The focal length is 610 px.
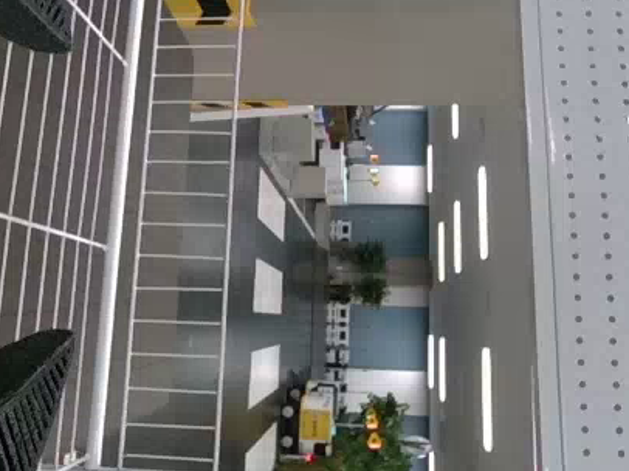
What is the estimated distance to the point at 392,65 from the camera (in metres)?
1.960

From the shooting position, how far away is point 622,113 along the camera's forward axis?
0.495 metres

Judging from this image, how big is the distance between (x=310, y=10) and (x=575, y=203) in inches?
51.27

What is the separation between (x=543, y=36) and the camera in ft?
1.668

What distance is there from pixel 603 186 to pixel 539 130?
6.7cm

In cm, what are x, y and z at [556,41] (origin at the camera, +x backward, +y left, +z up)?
(-50.7, -20.5, 16.5)

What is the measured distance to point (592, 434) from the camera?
466 millimetres

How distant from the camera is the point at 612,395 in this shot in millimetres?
468

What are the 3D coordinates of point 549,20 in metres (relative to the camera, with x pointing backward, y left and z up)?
(-0.510, -0.201, 0.184)

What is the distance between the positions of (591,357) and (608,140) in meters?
0.174

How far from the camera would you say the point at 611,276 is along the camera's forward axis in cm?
48.2

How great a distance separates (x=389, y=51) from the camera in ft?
6.098

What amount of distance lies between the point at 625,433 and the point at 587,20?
332 millimetres

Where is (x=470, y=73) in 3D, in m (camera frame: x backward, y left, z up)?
(-2.005, -0.518, 0.541)

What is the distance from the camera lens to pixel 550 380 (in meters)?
0.472

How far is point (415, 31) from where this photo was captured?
1735mm
